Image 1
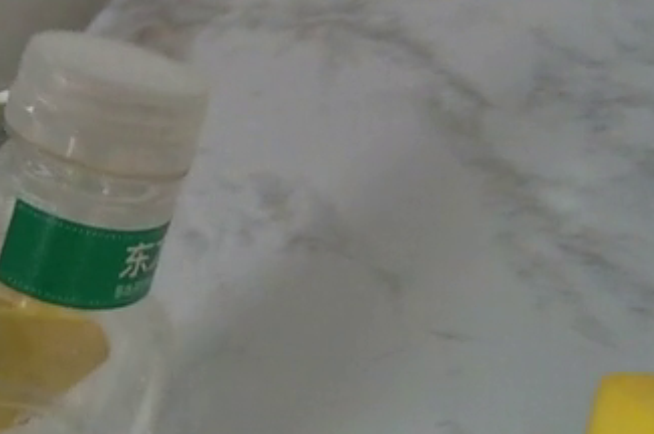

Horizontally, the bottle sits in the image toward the left.
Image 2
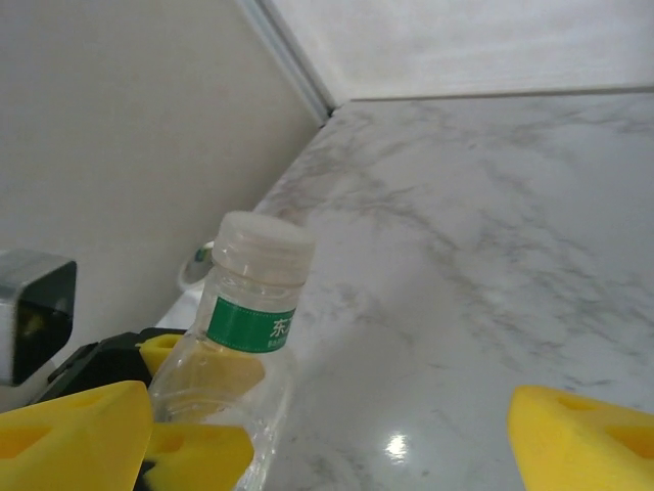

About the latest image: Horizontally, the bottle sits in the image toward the left.
